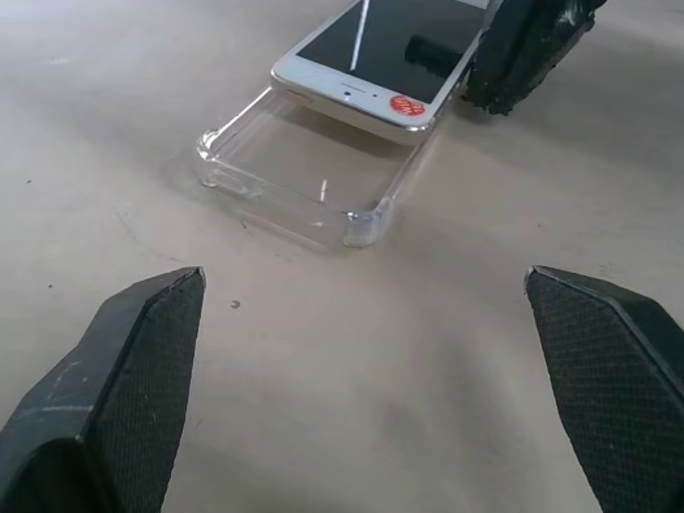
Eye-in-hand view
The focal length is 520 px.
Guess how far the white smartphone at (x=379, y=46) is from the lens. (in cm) 19.3cm
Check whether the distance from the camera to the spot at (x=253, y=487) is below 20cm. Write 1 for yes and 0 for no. 1
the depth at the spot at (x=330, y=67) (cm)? 17.8cm
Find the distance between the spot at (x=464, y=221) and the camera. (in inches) 6.0in
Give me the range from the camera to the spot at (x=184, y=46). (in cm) 19.2cm
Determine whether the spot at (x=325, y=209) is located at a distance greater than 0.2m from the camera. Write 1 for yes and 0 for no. 0
